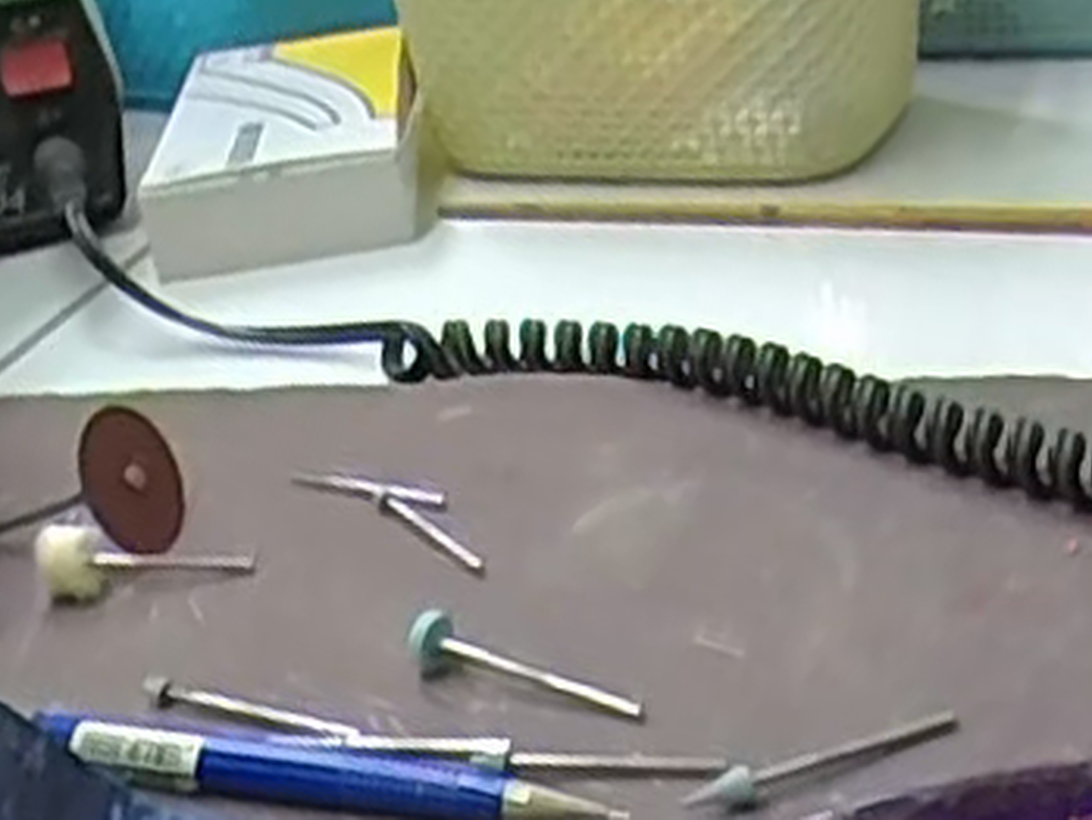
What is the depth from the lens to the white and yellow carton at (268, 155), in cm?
58.3
